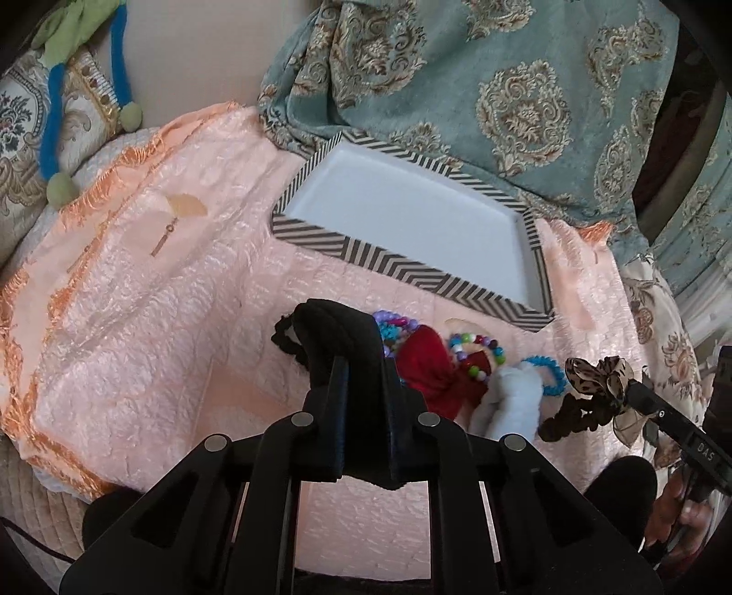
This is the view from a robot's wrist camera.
More than 80 cm between the camera and the teal patterned drape seen at <503, 91>?
[A] Yes [B] No
=> B
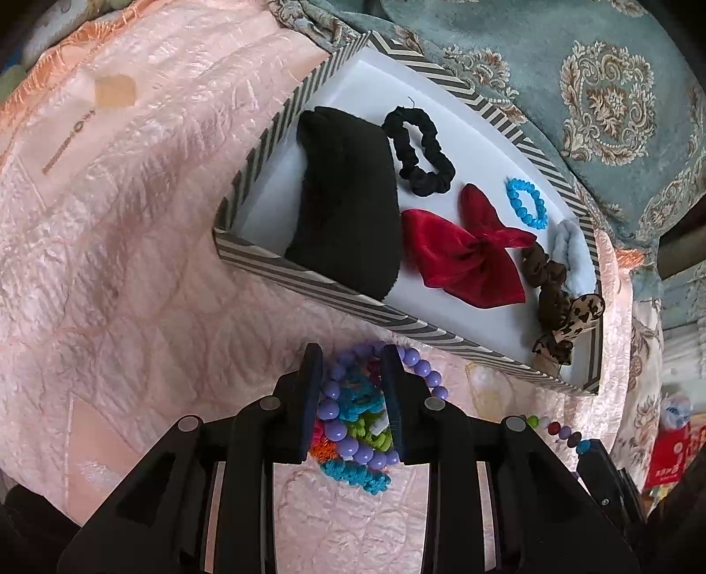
More than 20 cm between the camera and the black pouch seen at <349, 203>?
[A] Yes [B] No
=> B
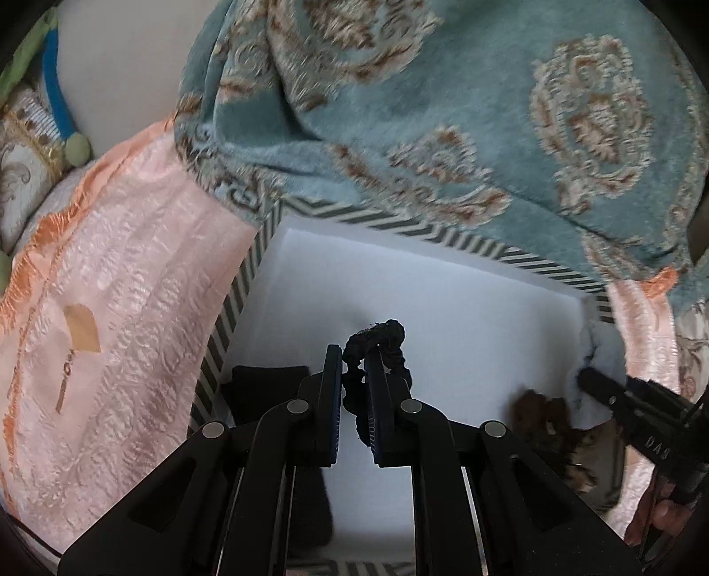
More than 50 cm between the camera and the surface at <288, 132>?
[A] No [B] Yes
=> A
